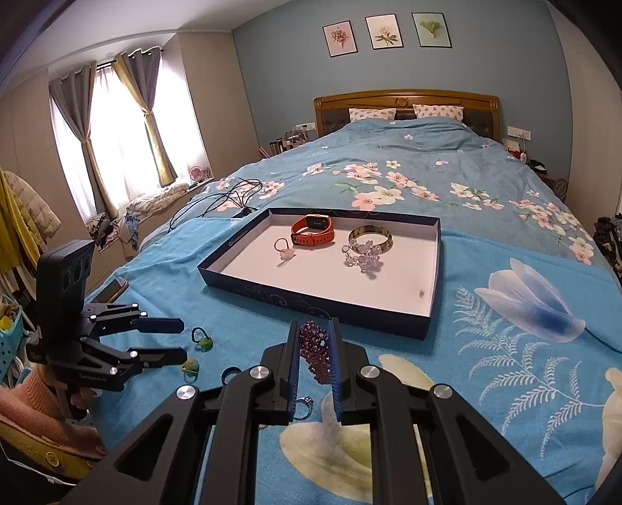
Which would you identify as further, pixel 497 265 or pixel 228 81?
pixel 228 81

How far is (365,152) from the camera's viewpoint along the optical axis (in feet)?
3.18

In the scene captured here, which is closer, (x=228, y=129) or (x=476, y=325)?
(x=476, y=325)

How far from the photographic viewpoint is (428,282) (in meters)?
0.25

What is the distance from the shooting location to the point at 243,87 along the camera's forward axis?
7.327 ft

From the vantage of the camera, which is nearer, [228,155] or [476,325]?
[476,325]

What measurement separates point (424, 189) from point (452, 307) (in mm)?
586

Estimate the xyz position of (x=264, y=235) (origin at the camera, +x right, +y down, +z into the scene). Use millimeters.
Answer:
(-83, -58, 409)

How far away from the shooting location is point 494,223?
1.486 feet

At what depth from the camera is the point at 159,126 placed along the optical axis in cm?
182.4

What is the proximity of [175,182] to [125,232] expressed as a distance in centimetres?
87.2

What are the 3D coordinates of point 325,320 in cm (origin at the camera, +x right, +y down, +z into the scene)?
(1.3, 5.2, 23.8)

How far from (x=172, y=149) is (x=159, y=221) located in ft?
2.94

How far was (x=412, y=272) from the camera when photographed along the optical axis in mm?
268

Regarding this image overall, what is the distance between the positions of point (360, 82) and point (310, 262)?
2322mm

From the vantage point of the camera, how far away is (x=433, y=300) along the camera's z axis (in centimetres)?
19.5

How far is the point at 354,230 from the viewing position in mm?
347

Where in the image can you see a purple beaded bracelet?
(316,356)
